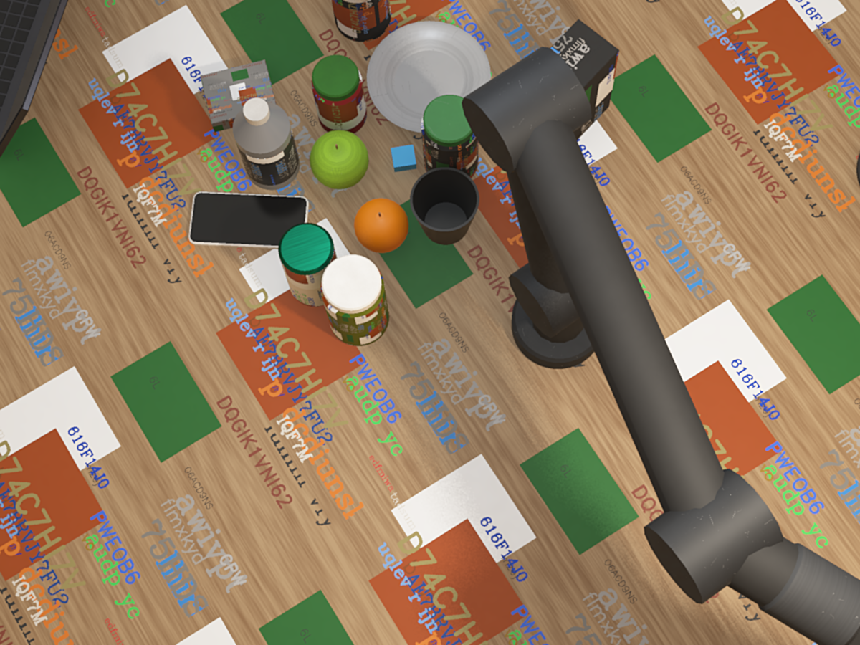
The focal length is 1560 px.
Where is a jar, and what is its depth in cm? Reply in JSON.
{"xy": [448, 136], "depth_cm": 185.2}
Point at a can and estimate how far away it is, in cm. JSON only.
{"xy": [306, 260], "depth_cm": 181.9}
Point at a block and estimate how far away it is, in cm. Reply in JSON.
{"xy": [403, 158], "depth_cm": 197.3}
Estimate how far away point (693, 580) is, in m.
1.375
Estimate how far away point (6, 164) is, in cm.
200.3
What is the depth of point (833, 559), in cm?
181.6
